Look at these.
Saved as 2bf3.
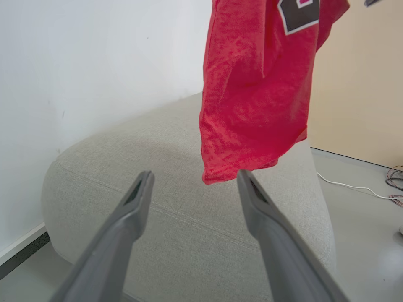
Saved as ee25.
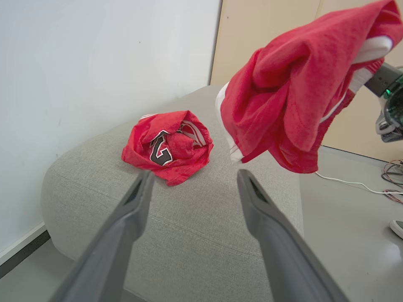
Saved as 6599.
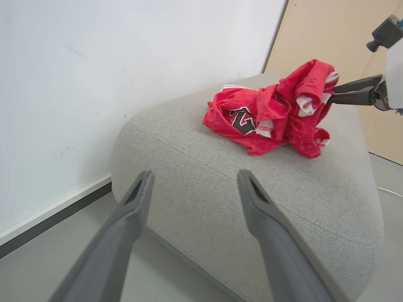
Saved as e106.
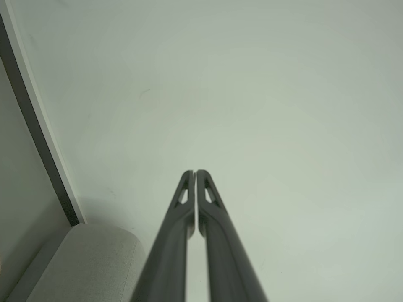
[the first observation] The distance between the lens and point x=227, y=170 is 23.1 cm.
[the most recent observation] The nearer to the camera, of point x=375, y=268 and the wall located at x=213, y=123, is the wall located at x=213, y=123.
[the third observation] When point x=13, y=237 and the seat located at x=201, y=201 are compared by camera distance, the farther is point x=13, y=237.
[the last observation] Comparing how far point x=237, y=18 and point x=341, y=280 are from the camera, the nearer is point x=237, y=18.
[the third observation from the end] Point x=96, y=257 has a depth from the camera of 5.9 cm.
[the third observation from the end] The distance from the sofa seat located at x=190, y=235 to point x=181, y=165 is 13.2 cm.
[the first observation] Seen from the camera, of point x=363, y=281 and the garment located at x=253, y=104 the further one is point x=363, y=281.
